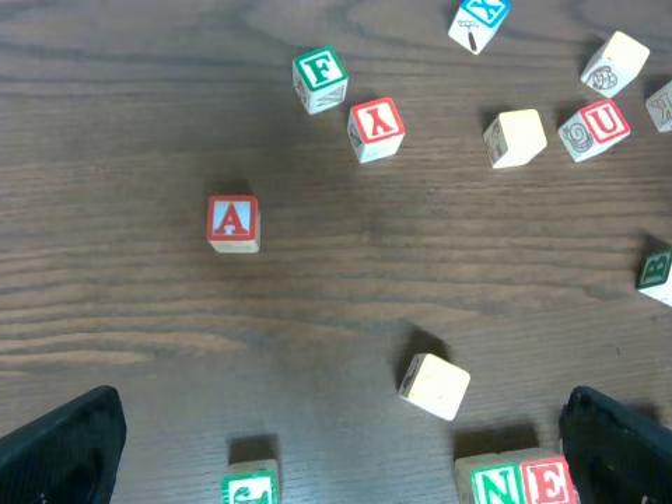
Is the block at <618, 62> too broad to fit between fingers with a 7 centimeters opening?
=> no
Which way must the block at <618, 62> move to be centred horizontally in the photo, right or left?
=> left
